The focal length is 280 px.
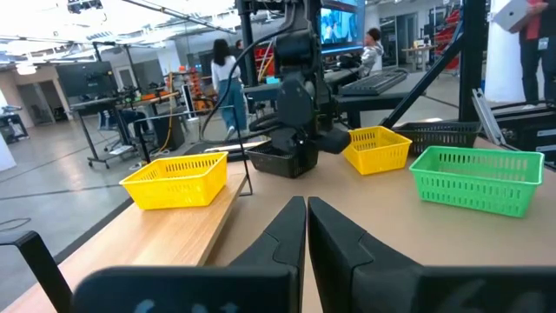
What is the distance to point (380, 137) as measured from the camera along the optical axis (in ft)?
2.626

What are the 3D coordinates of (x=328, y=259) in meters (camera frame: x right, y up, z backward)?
(0.013, -0.026, -0.074)

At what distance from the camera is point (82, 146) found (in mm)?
4322

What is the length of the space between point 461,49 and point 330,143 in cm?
48.3

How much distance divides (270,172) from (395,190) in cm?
31.9

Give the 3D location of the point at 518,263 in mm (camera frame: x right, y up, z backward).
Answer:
(302, -132, -354)

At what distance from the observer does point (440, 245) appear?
0.407m

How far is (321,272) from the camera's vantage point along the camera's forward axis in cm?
8.0

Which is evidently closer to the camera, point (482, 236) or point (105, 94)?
point (482, 236)

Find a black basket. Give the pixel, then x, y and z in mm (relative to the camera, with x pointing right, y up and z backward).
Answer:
(282,161), at (6, -4, -703)

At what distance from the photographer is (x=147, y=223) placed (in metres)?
0.491

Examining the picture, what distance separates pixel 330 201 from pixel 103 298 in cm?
56.2

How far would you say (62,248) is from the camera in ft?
6.260

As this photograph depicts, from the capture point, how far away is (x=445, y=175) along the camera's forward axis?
1.552ft

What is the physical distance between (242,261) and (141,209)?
555 millimetres

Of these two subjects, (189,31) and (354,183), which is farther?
(189,31)

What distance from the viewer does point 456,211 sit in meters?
0.475

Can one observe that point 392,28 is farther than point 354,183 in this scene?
Yes
